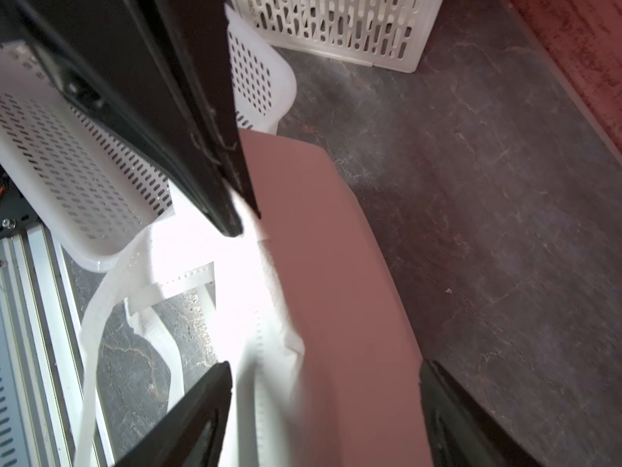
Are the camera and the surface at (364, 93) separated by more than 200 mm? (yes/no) yes
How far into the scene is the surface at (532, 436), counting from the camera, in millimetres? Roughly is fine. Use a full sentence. From the lens, the surface at (532, 436) is about 283 mm away.
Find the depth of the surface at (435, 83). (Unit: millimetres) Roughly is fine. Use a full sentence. Along the camera's viewing axis, the surface at (435, 83) is 363 mm out.
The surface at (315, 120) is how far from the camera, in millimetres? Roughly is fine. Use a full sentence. Relative to the camera, the surface at (315, 120) sits at a depth of 366 mm.
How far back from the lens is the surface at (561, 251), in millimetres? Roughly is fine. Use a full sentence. The z-distance from the camera to the surface at (561, 251) is 312 mm.
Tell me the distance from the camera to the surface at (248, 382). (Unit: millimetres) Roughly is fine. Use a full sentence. Relative to the camera, the surface at (248, 382) sits at a depth of 96 mm.
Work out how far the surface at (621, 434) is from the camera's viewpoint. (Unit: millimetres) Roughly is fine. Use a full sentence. From the viewpoint of this photo, the surface at (621, 434) is 276 mm away.
